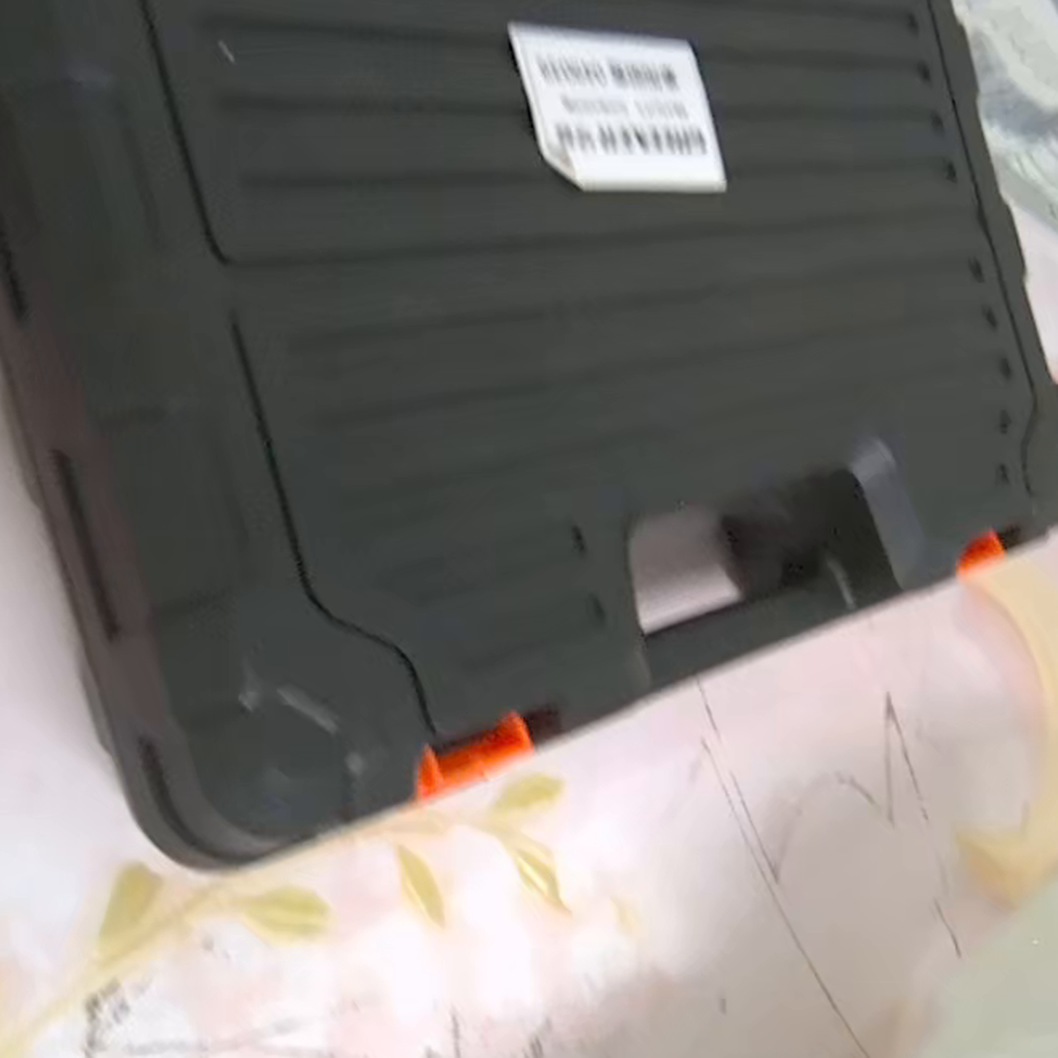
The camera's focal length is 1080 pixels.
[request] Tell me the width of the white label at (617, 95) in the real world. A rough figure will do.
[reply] Maybe 4 cm.
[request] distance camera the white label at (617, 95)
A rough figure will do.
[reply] 30 cm from the camera.
